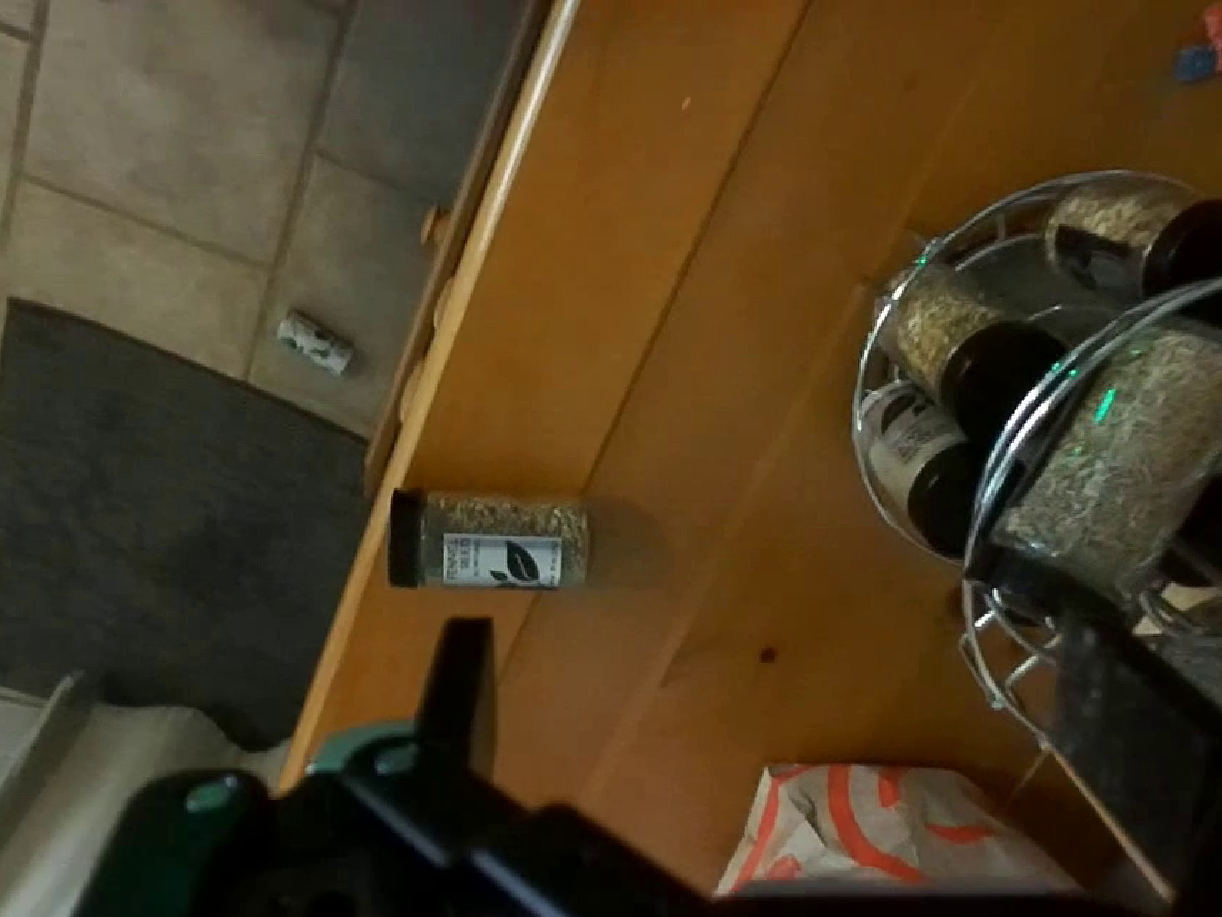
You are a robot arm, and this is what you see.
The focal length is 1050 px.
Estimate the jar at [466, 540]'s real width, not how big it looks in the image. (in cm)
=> 4.1 cm wide.
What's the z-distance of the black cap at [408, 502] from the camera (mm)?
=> The camera is 465 mm from the black cap at [408, 502].
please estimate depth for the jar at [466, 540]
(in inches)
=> I'd estimate 18.0 in.
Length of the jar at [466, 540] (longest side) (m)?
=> Probably 0.088 m.
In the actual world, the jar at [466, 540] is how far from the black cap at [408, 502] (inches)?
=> Approximately 1.3 in.
